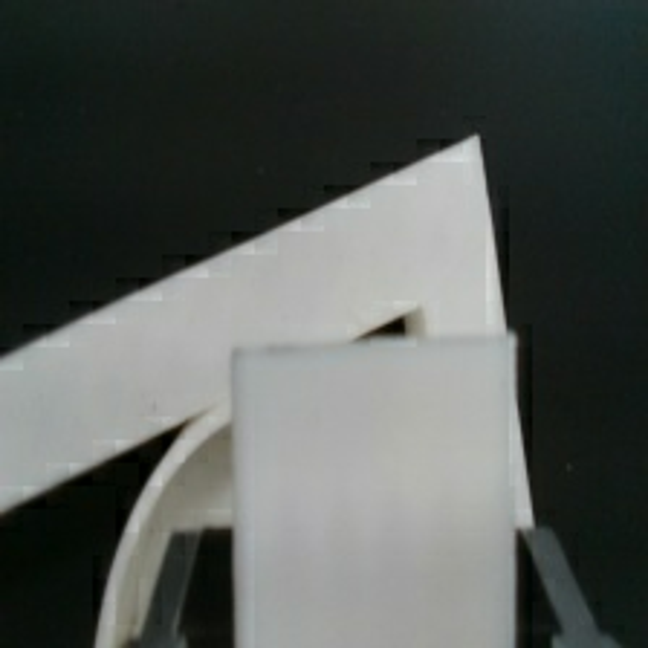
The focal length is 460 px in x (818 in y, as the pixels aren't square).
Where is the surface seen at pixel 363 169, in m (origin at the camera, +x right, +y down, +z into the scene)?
(0.011, -0.027, 0.144)

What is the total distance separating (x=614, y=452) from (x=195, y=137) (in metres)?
0.147

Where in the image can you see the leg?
(377,478)

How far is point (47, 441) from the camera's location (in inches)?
4.40

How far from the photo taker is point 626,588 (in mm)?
153

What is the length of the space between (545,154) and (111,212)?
0.447 ft

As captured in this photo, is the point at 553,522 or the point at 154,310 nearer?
the point at 154,310

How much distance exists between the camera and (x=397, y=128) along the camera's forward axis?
14.4 cm

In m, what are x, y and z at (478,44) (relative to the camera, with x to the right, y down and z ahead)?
(0.047, -0.048, 0.143)

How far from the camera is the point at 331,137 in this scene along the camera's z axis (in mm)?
143

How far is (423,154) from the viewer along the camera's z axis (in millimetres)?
144

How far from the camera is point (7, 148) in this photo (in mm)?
139

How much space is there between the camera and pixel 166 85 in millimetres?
140

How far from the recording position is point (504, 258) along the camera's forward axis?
147mm

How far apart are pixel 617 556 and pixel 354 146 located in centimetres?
11.6

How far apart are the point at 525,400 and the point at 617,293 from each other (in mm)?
36

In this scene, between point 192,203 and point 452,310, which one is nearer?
point 452,310
